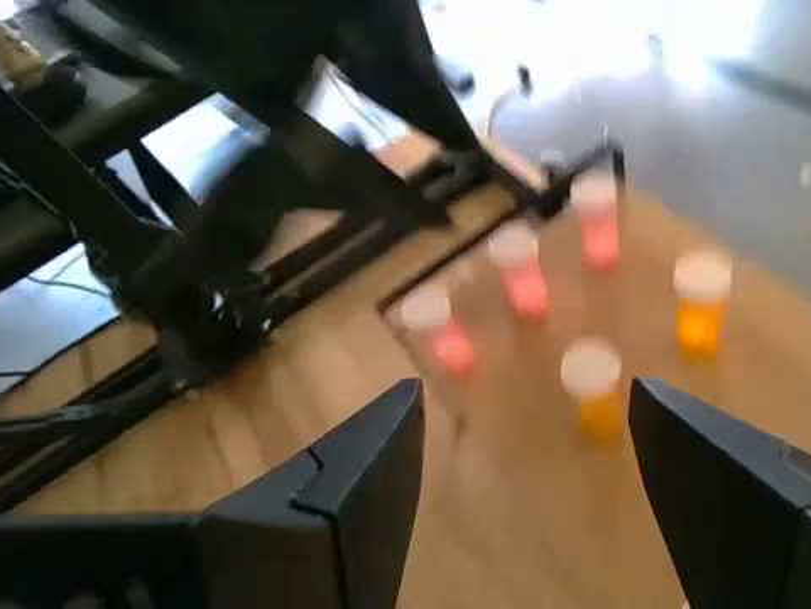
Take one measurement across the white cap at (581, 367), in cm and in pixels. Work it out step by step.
Actual span ≈ 2.7 cm
Edge pixels: (561, 367), (620, 367)
Apparent span = 620 - 561 = 59 px
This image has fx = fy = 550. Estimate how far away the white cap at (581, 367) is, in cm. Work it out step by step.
Distance from the camera = focal length · actual span / apparent span = 550 · 2.7 / 59 = 25.2 cm
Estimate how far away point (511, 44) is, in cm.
243.2
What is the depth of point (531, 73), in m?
2.252
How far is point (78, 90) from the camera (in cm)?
74.8
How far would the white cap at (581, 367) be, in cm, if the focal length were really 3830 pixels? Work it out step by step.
Distance from the camera = focal length · actual span / apparent span = 3830 · 2.7 / 59 = 175.3 cm
